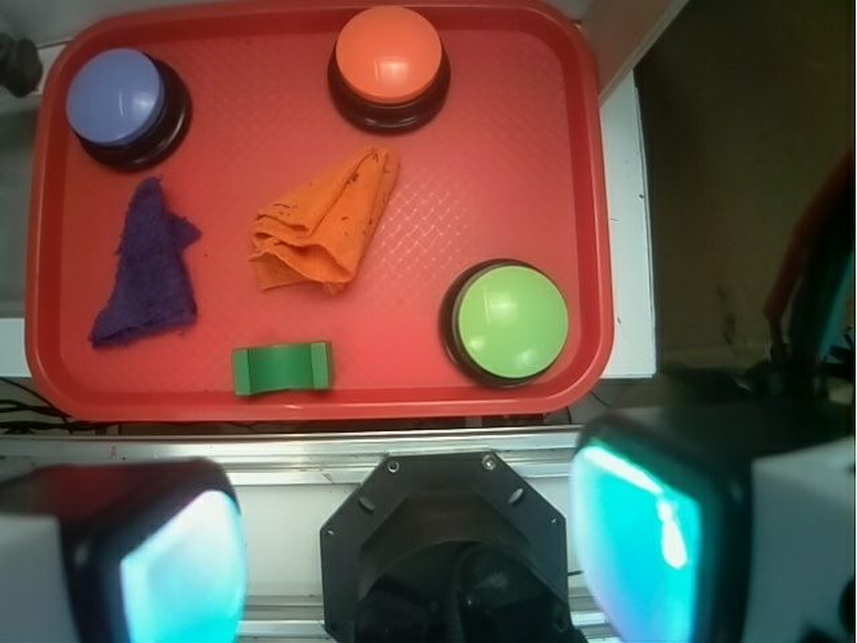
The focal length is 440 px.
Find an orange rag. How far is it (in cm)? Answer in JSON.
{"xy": [322, 224], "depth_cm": 26.2}
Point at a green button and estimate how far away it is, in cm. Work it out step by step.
Pixel: (508, 322)
Opposite edges: (453, 322), (568, 322)
Size in pixels = 568 - 453 = 115 px
Actual size: about 7.2 cm
Distance from the camera = focal length * actual size / size in pixels = 440 * 7.2 / 115 = 27.5 cm
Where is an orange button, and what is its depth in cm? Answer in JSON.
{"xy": [387, 55], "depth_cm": 28.2}
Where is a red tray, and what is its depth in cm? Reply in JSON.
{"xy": [591, 201], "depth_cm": 30.6}
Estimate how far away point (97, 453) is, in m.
0.298
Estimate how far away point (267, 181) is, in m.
0.310
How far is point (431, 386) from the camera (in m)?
0.304
